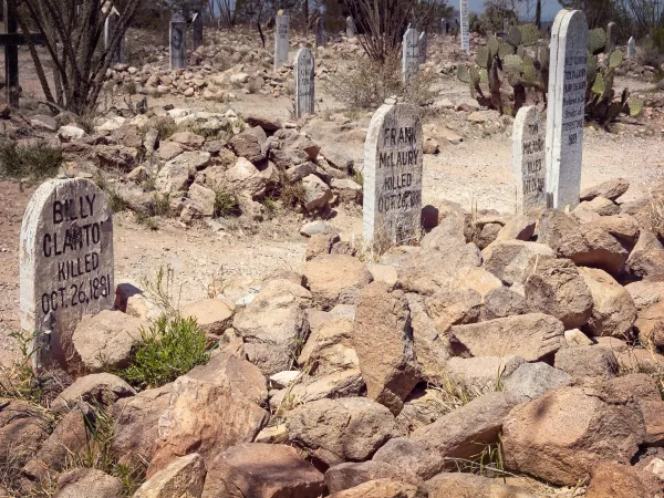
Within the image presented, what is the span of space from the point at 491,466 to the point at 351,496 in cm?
85

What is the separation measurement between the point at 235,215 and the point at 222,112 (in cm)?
674

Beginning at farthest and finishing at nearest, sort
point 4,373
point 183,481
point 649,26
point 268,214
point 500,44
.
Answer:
point 649,26
point 500,44
point 268,214
point 4,373
point 183,481

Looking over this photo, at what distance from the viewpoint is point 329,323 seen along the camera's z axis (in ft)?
14.4

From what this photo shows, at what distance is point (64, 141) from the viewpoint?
8.91 metres

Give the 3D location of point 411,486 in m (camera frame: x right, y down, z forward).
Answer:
(0.27, 0.82, 2.91)

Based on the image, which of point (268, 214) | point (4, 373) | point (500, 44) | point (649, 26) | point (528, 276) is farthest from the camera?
point (649, 26)

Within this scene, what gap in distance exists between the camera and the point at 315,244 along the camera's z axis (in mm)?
6184

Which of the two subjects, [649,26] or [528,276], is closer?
[528,276]

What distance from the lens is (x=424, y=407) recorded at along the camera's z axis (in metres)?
3.93

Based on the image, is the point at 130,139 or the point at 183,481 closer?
the point at 183,481

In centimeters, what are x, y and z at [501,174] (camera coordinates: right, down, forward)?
(223, -98, 1108)

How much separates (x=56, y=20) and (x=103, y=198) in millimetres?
7493

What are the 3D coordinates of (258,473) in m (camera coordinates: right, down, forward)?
(-0.27, 0.81, 3.04)

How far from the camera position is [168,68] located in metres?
21.8

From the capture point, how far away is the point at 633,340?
4785mm

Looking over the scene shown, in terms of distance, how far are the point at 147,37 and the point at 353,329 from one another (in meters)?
26.7

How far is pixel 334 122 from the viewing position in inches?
511

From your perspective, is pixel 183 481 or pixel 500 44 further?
pixel 500 44

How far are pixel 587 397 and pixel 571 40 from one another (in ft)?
19.9

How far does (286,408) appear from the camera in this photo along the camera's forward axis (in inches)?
151

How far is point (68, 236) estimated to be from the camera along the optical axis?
4.62 m

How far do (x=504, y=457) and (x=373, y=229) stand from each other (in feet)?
12.7
